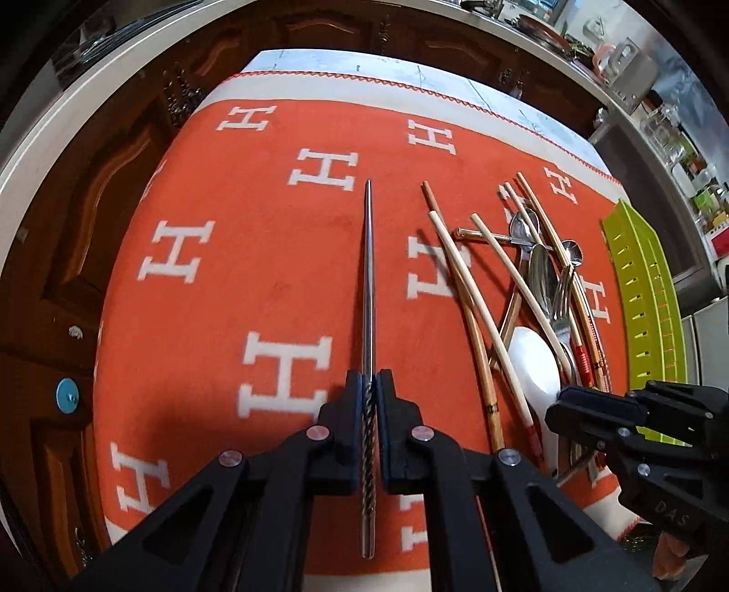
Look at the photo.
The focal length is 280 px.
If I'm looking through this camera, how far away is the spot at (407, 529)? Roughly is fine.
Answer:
Approximately 12 cm
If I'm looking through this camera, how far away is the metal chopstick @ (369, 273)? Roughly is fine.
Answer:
Approximately 16 cm
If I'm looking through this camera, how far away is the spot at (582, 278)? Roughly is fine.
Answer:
Approximately 21 cm
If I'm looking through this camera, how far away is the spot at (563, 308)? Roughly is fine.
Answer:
Approximately 17 cm
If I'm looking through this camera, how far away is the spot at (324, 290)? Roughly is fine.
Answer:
Approximately 16 cm
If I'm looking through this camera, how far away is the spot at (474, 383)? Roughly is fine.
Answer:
Approximately 16 cm
